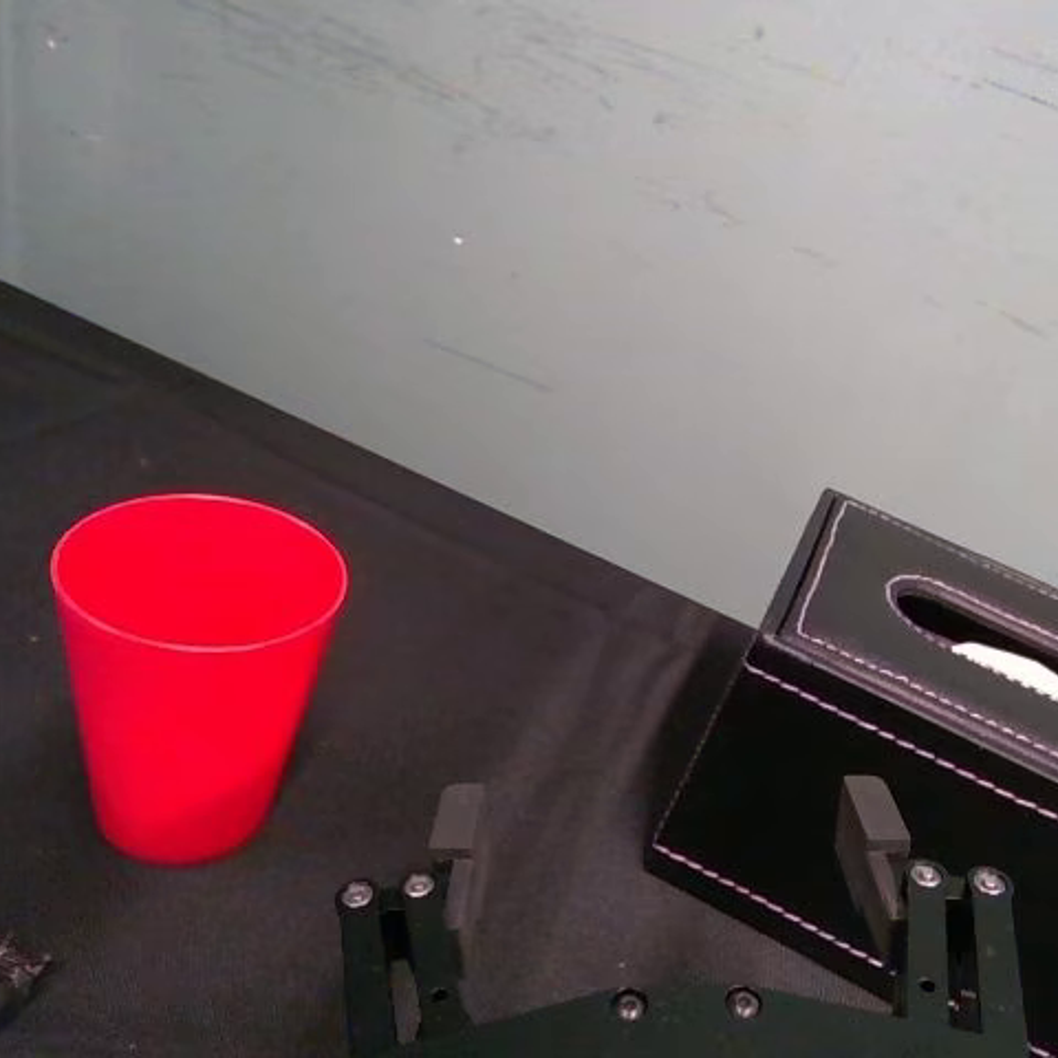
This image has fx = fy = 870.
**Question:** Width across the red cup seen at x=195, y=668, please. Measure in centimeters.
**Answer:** Maybe 5.6 cm.

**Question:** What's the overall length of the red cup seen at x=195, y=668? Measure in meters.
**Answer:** Looks like 0.094 m.

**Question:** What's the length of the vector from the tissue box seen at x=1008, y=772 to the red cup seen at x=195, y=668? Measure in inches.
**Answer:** It's about 7.7 in.

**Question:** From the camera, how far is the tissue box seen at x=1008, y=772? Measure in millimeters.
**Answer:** Close to 219 mm.

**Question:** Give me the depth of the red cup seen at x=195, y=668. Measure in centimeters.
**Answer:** Close to 18.1 cm.

